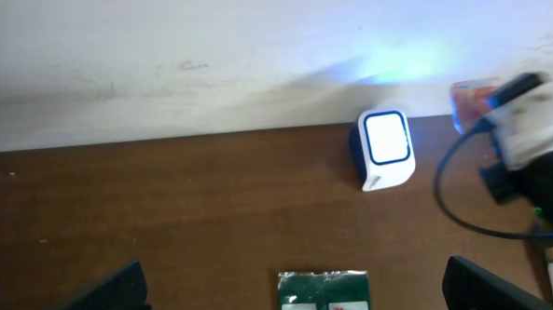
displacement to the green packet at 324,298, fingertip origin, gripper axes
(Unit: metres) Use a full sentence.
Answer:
I can touch the green packet at 324,298 with my fingertips by moving 0.040 metres right, 0.303 metres down and 0.252 metres forward.
